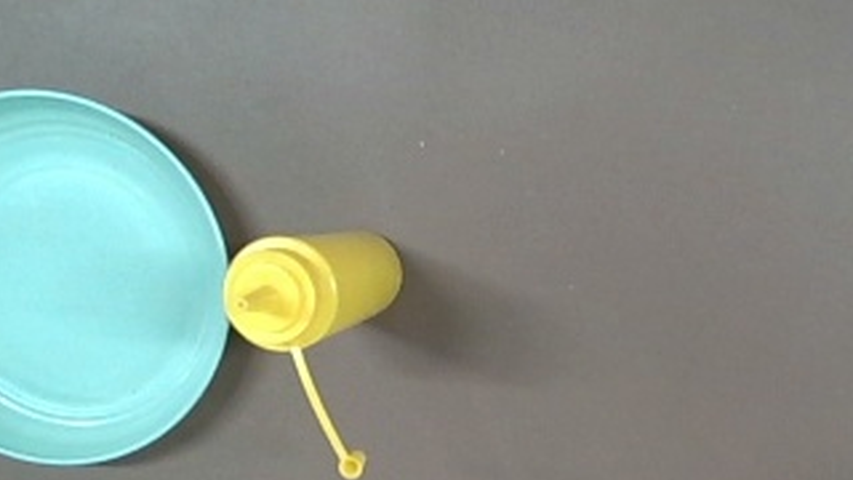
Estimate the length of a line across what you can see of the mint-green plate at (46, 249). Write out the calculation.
Physical size ≈ 19.8 cm
Edge pixels: (43, 92), (43, 462)
Size in pixels = 462 - 92 = 370 px
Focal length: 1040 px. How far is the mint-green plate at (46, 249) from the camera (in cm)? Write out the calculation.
Depth = focal length * physical size / size in pixels = 1040 * 19.8 / 370 = 55.7 cm
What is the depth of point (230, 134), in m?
0.549
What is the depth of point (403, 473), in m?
0.579
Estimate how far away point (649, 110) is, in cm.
53.8
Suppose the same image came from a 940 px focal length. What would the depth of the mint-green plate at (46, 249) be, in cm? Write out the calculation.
Depth = focal length * physical size / size in pixels = 940 * 19.8 / 370 = 50.3 cm
